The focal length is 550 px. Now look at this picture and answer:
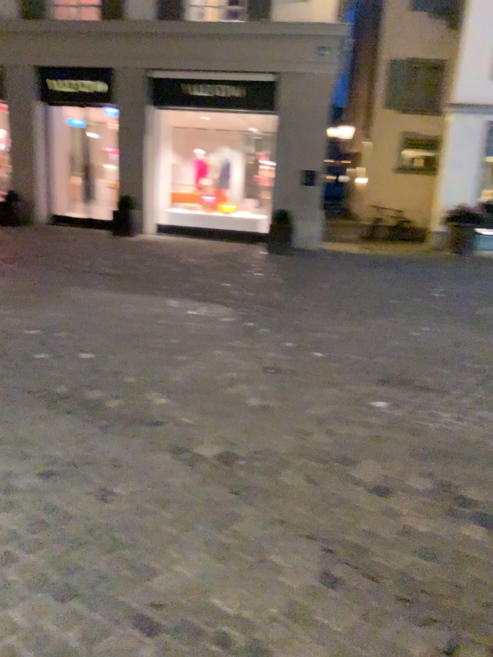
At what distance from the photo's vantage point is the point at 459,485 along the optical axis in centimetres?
254

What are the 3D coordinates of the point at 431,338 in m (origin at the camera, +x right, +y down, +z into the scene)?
(1.67, 0.16, 4.90)

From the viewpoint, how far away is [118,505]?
2223 millimetres

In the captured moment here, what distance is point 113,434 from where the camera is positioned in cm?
284

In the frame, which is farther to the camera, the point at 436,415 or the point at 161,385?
the point at 161,385

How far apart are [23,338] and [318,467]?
2649 millimetres

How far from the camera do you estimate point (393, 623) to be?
1729 millimetres

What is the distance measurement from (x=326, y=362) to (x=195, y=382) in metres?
1.07

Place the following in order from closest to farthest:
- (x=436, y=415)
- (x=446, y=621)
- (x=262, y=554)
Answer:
(x=446, y=621) < (x=262, y=554) < (x=436, y=415)

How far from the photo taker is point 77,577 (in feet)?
5.91

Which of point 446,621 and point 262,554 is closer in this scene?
point 446,621

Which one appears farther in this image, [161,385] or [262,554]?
[161,385]

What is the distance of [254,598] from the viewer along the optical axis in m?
1.78

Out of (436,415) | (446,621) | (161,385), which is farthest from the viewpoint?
(161,385)

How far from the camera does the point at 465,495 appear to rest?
2461 millimetres

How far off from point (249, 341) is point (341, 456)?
6.09 feet

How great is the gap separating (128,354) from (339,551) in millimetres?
2400

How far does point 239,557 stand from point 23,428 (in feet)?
4.76

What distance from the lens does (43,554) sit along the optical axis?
1902mm

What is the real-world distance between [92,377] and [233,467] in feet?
4.55

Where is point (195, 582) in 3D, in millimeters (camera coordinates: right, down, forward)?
(-169, 876, 1828)

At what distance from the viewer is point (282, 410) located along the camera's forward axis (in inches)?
127

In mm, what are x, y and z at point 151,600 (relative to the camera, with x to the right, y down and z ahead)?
(-298, 887, 1732)
